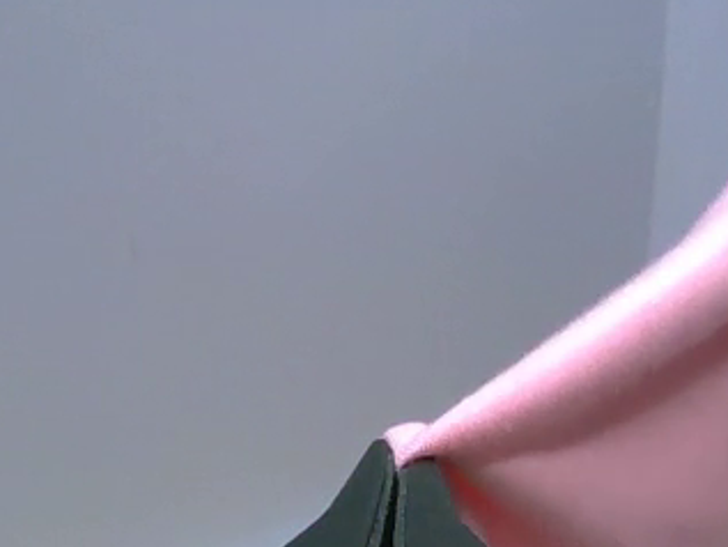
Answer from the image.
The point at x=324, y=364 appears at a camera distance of 79.9 cm.
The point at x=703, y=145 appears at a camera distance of 86.8 cm.
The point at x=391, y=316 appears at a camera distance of 82.1 cm.
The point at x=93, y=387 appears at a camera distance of 69.3 cm.
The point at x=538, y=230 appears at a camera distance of 88.2 cm.
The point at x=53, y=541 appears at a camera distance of 71.6 cm.
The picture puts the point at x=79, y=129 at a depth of 63.1 cm.
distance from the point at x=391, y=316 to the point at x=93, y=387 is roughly 26.8 cm
